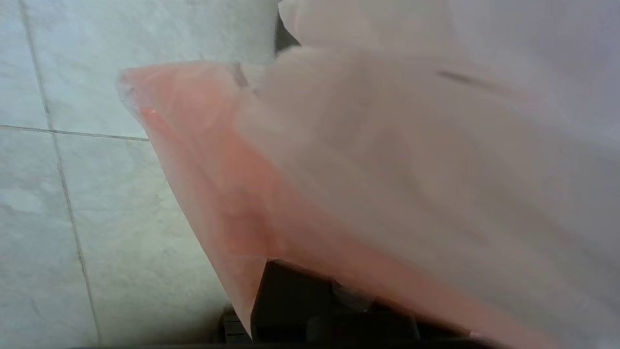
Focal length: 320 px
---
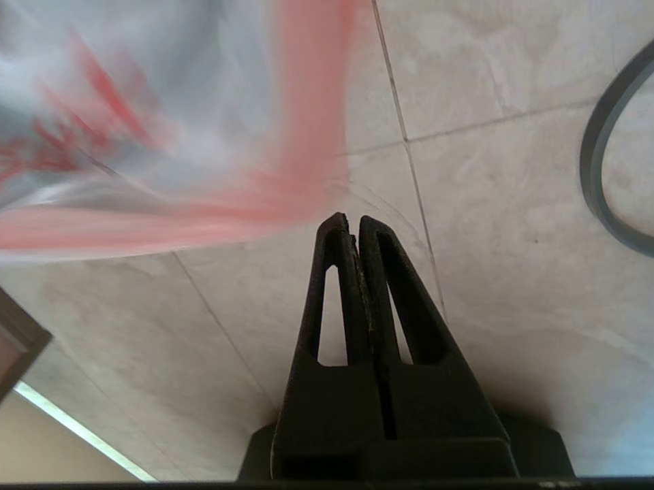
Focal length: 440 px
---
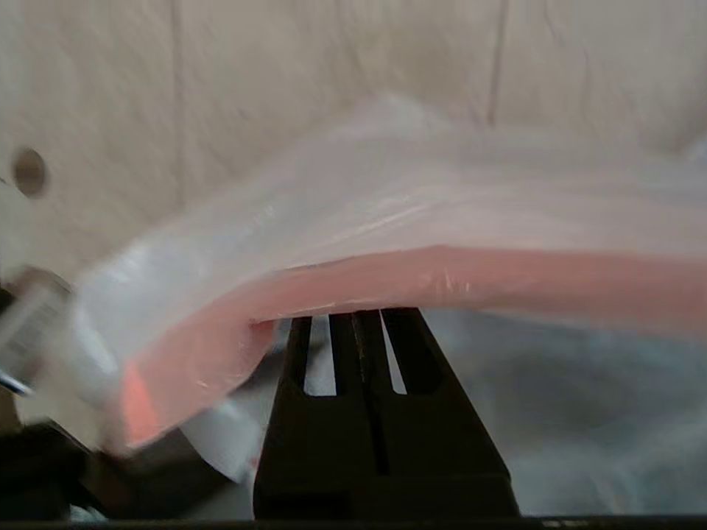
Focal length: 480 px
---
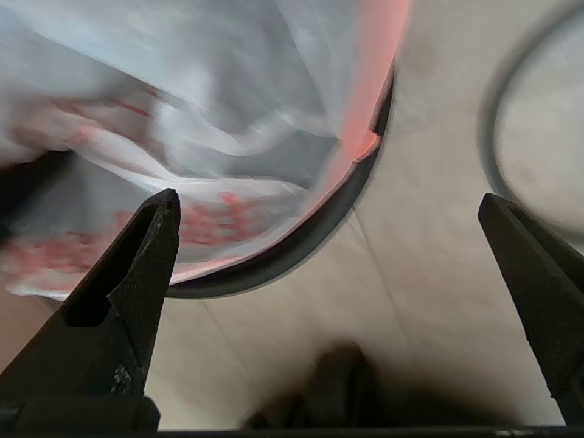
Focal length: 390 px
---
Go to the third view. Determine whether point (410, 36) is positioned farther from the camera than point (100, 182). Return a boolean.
False

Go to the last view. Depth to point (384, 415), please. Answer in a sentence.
I'd say 63.2 cm.

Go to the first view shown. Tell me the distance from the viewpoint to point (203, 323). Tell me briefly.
50.3 cm.

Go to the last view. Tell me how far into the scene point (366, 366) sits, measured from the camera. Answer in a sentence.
I'd estimate 60.5 cm.

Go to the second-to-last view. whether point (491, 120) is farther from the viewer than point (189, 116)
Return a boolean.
False

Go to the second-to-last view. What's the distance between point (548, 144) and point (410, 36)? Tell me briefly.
approx 14.8 cm

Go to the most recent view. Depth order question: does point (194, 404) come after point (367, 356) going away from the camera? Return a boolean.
True

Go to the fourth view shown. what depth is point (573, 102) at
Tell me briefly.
37.0 cm, roughly.

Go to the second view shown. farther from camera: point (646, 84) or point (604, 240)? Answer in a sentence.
Point (604, 240) is deeper.

